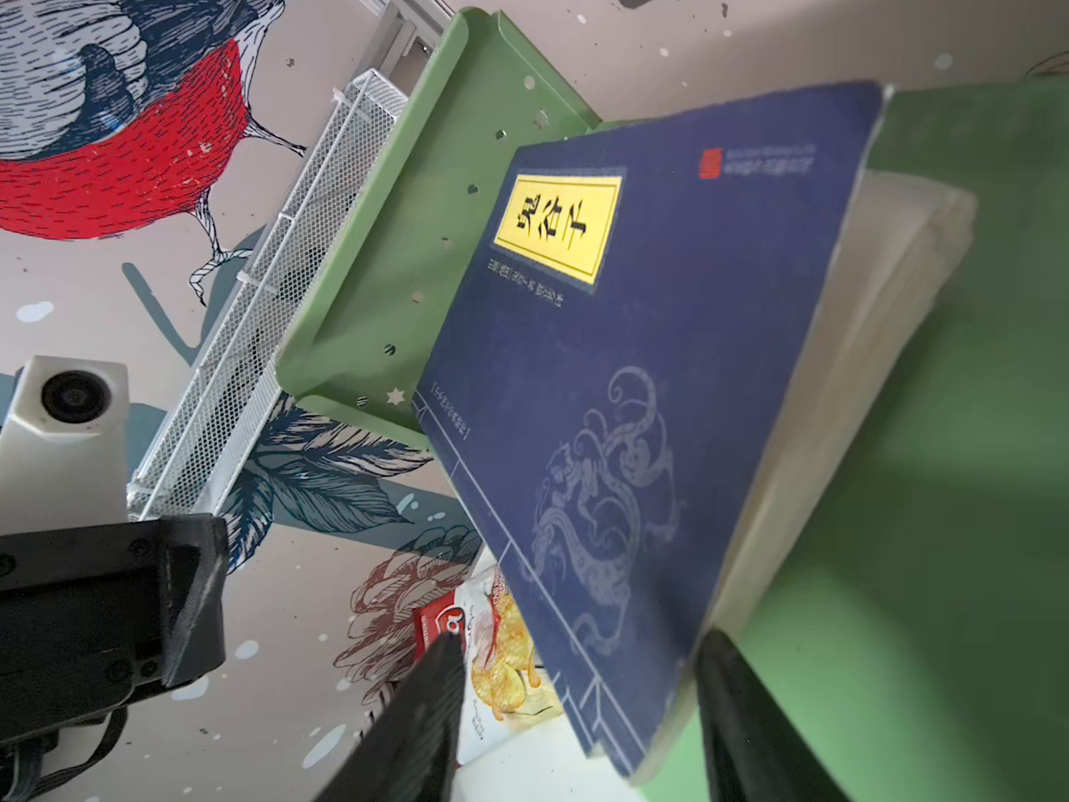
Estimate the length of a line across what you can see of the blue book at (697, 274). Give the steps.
True size ≈ 14.4 cm
Edge pixels: (513, 591), (805, 89)
Size in the image = √((805 - 513)² + (591 - 89)²) = 581 px
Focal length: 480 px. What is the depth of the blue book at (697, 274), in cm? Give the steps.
Distance from the camera = focal length · true size / size in the image = 480 · 14.4 / 581 = 11.9 cm
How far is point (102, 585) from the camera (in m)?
0.201
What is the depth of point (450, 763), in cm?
8.6
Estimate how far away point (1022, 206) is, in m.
0.110
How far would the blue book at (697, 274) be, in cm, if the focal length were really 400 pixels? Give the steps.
Distance from the camera = focal length · true size / size in the image = 400 · 14.4 / 581 = 9.9 cm
